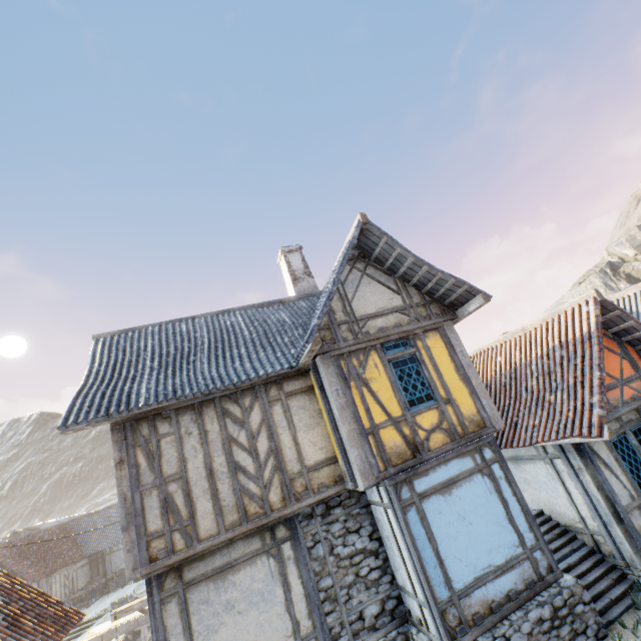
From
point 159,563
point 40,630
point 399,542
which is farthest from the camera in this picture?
point 40,630

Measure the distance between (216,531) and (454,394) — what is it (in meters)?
6.19

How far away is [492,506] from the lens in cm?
705

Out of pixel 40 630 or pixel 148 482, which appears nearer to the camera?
pixel 148 482

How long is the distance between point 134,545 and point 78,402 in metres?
3.13

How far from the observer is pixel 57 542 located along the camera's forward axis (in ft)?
84.6

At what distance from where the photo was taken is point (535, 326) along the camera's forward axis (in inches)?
400

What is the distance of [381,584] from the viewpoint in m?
7.30

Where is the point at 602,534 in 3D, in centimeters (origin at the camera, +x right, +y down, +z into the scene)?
(668, 506, 759)

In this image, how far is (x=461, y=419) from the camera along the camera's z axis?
778 centimetres

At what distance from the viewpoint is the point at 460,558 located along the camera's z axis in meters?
6.47

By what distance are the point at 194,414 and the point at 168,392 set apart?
77 cm

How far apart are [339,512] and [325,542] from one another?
685mm

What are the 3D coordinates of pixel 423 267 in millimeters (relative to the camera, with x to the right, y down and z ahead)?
(2695, -1380, 8414)

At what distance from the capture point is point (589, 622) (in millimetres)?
6266

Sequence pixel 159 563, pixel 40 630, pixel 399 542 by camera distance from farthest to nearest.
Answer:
pixel 40 630
pixel 399 542
pixel 159 563

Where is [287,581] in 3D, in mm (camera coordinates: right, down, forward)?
(-704, 5644, 6934)

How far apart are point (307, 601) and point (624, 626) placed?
6.23m

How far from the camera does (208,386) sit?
286 inches

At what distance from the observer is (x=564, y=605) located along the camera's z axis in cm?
629

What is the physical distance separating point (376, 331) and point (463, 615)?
5872 mm

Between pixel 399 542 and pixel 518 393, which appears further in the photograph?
pixel 518 393

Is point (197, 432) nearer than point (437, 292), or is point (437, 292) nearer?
point (197, 432)
